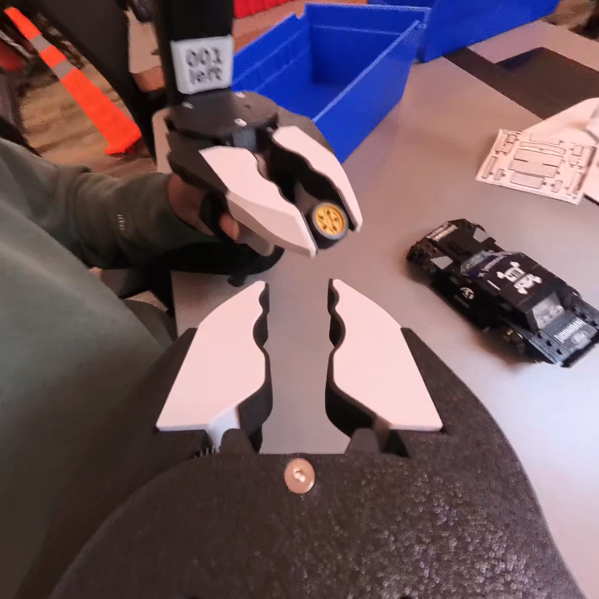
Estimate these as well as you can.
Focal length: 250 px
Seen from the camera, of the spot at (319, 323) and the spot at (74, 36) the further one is the spot at (74, 36).
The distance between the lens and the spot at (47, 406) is 0.151 m.
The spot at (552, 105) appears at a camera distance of 0.364 m.
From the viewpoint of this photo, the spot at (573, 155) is 0.298 m away.
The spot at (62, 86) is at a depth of 2.660 m.
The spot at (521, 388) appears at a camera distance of 0.215 m.
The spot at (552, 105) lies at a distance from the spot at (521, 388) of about 0.425 m.
